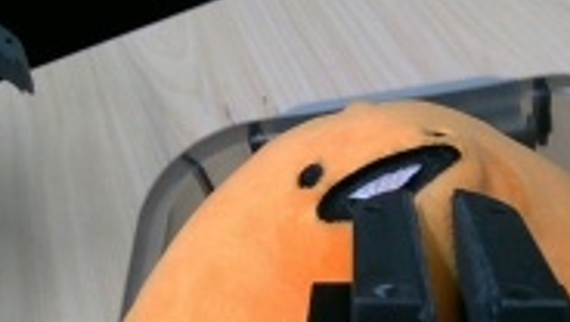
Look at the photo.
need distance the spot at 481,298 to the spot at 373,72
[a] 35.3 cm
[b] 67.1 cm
a
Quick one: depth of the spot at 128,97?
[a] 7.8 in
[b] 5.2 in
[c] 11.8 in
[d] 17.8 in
d
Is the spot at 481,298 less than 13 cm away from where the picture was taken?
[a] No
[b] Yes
b
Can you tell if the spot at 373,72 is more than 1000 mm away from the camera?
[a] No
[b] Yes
a
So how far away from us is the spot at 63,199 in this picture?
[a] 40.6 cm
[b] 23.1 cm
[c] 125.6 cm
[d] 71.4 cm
a
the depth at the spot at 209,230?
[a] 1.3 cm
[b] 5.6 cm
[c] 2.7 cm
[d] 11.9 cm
d
